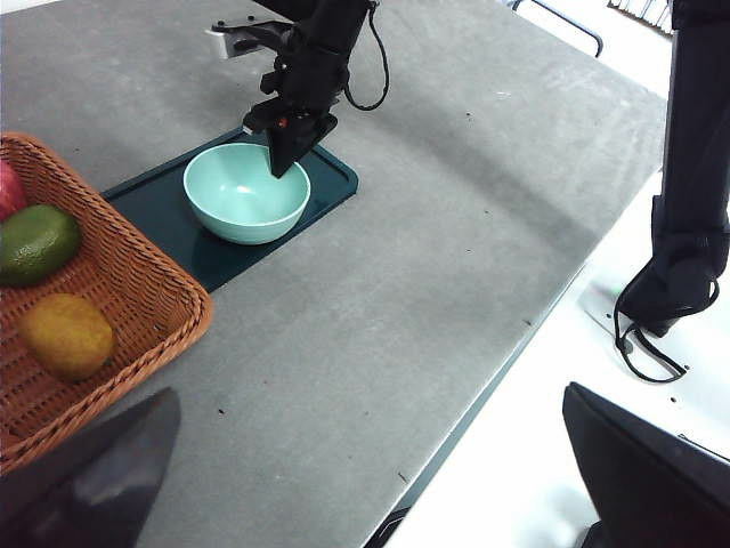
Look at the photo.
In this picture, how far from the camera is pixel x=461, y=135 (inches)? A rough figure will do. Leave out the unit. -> 29
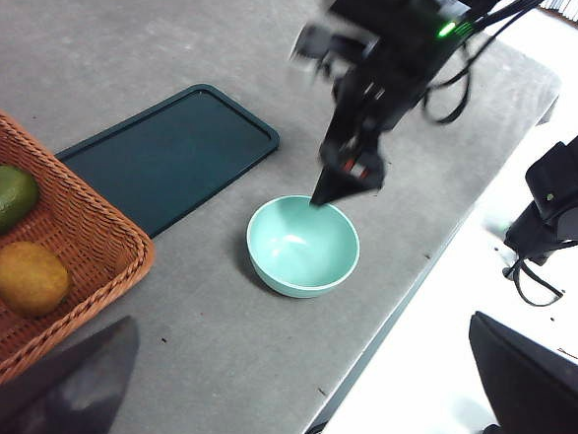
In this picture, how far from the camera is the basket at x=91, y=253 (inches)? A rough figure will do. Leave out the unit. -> 18
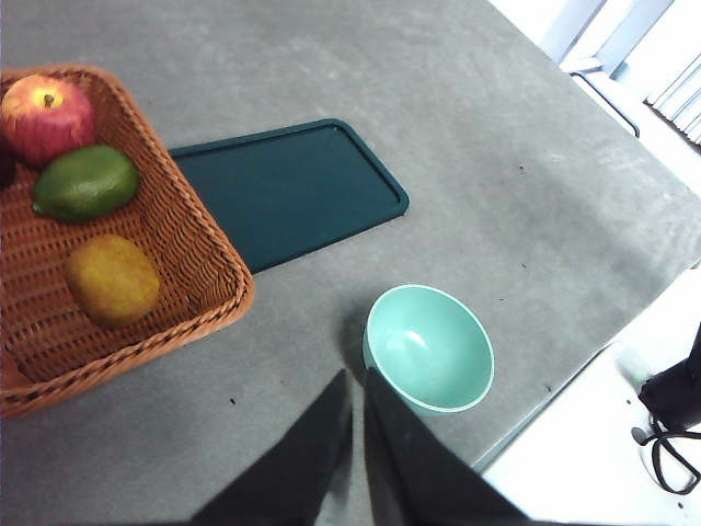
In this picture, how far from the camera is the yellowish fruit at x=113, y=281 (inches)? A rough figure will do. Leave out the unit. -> 14
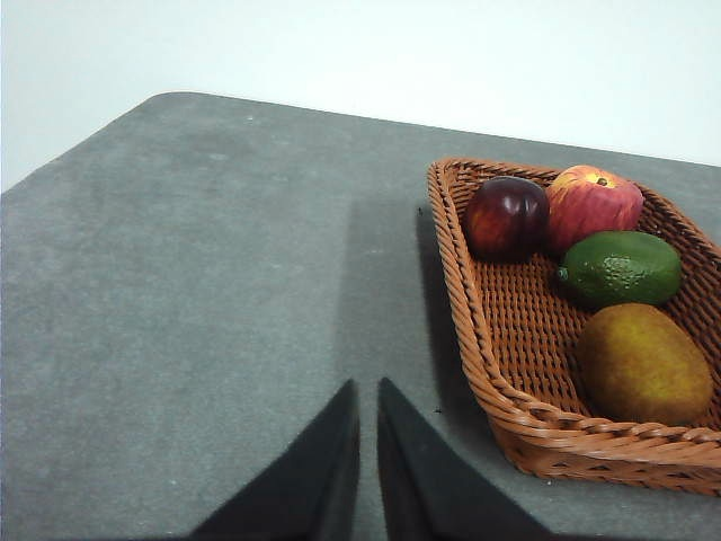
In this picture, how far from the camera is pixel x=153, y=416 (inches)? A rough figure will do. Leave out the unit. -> 10
